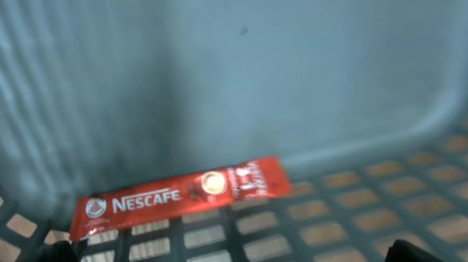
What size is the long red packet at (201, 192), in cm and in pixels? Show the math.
Real size: about 15.3 cm
Opposite edges: (73, 220), (284, 174)
Size in pixels = sqrt((284 - 73)^2 + (220 - 174)^2) = 216 px
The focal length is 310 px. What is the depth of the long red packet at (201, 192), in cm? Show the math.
Distance = focal length * real size / size in pixels = 310 * 15.3 / 216 = 22.0 cm
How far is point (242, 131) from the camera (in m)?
0.229
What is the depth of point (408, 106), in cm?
24.2
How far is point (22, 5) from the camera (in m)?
0.179
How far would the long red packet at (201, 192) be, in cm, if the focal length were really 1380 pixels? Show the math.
Distance = focal length * real size / size in pixels = 1380 * 15.3 / 216 = 97.8 cm
